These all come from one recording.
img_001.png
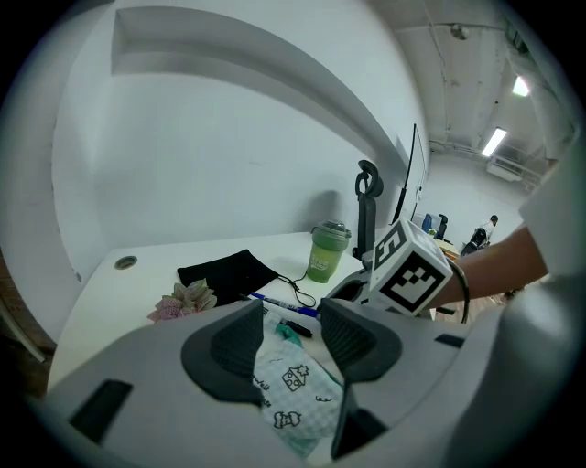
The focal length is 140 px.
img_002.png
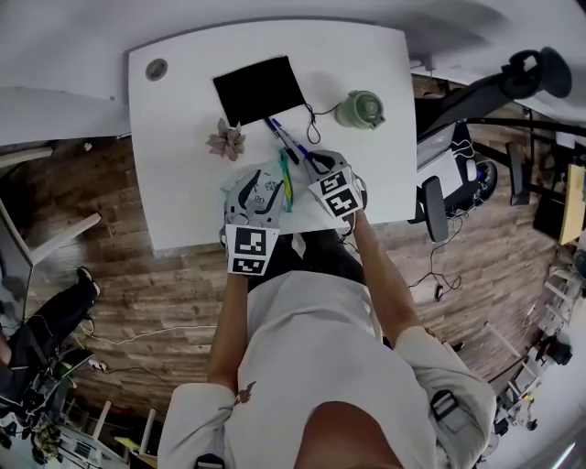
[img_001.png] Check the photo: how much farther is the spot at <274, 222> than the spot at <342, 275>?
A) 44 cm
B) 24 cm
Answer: B
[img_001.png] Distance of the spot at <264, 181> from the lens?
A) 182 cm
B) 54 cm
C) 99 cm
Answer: B
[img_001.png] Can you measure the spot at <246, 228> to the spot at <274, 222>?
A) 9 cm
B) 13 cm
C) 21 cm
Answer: B
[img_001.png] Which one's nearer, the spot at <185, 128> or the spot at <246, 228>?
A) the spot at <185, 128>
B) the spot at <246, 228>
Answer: A
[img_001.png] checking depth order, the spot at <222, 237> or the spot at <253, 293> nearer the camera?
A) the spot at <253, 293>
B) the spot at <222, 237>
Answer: A
